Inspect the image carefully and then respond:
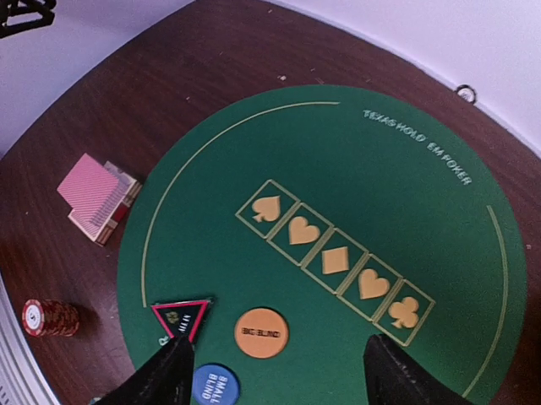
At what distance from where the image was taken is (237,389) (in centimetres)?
23.1

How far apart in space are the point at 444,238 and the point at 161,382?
30.5 centimetres

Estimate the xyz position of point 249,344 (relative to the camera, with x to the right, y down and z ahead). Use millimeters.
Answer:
(-24, 137, 249)

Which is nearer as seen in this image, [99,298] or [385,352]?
[385,352]

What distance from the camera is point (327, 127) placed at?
13.61 inches

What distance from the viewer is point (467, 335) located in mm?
231

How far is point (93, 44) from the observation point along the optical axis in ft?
1.510

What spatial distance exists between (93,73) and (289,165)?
45.3cm

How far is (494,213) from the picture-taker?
0.927ft

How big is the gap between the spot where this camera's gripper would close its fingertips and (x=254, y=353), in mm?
179

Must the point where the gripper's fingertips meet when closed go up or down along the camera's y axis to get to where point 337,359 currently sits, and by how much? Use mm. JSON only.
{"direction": "down", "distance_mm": 95}

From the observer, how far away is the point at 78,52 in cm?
44.8

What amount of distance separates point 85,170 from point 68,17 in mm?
365

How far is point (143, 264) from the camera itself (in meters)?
0.290

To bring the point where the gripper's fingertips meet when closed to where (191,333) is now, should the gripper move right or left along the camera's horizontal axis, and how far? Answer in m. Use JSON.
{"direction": "left", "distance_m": 0.083}

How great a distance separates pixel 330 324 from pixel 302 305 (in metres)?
0.034

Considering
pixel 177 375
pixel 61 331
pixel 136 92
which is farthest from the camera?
pixel 136 92

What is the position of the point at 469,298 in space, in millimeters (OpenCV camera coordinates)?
(209, 105, 247)

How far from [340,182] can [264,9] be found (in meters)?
0.412

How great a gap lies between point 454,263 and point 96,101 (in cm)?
58.1

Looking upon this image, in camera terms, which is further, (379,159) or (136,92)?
(136,92)

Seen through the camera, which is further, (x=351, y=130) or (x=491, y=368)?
(x=351, y=130)

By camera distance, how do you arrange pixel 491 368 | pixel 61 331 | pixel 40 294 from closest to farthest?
pixel 491 368, pixel 61 331, pixel 40 294

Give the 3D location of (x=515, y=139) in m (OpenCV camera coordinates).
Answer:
(0.371, -0.094, 0.326)

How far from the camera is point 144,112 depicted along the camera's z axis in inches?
15.25

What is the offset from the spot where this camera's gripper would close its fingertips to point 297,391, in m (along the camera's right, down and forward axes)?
(0.019, 0.125, 0.136)

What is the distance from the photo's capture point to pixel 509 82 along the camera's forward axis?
305mm
